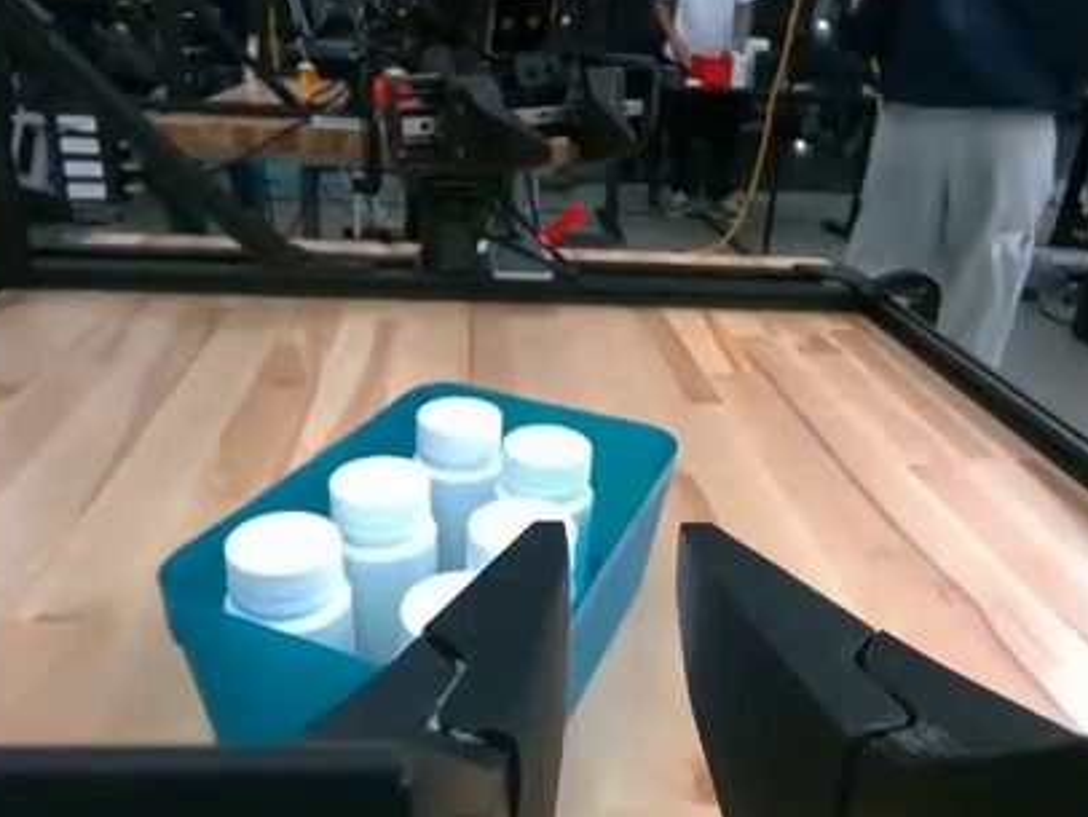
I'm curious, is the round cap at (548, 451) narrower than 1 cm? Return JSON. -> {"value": false}
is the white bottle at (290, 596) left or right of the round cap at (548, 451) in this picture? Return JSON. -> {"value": "left"}
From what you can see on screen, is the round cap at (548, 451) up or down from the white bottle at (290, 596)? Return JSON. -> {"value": "up"}
